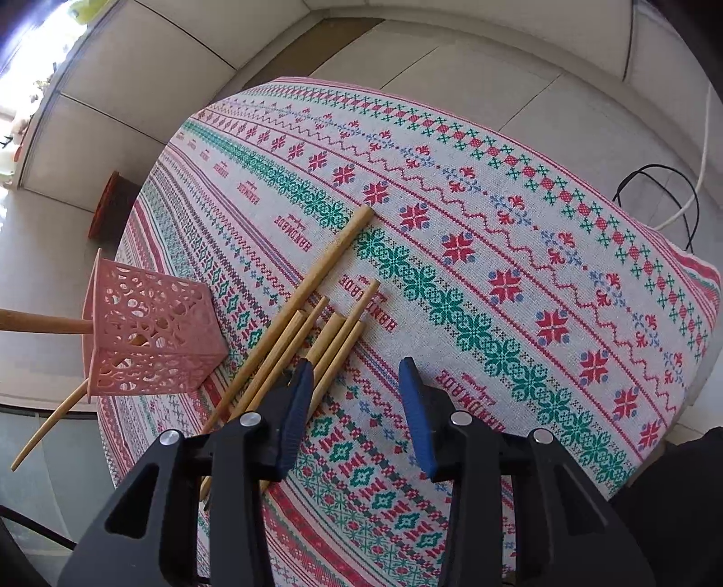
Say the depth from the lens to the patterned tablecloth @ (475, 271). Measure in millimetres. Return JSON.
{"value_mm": 117}
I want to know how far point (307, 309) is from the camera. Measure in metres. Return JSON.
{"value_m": 0.155}
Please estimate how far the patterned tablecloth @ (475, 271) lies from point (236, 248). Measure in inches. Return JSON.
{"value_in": 6.6}
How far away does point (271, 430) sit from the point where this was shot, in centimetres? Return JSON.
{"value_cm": 7.5}
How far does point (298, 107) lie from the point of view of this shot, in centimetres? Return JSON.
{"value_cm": 19.7}
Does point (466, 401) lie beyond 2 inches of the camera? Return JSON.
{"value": true}
